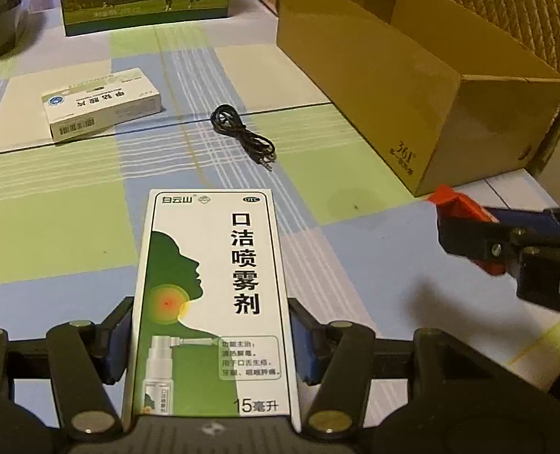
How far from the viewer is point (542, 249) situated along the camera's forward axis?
5.22 inches

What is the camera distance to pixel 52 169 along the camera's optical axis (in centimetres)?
33.5

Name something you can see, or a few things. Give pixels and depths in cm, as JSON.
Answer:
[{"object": "brown cardboard box", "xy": [427, 91], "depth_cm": 32.1}]

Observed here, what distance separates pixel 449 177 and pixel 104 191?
32.7 cm

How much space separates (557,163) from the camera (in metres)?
0.82

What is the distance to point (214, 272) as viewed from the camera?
0.15 m

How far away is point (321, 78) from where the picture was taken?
48.0 centimetres

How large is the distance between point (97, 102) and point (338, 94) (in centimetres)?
27.1

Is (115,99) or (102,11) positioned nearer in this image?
(115,99)

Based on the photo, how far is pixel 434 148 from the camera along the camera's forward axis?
33.6 centimetres

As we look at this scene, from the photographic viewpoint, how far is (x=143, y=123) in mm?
399

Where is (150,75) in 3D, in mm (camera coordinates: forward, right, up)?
(465, -159, 191)

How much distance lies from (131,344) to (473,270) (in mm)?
301

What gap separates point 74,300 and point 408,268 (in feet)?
0.84

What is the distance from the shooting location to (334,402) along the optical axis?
7.1cm

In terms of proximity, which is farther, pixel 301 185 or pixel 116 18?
pixel 116 18

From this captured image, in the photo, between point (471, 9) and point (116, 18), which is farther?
point (471, 9)

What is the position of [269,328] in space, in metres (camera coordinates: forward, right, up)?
(0.133, -0.003, -0.034)
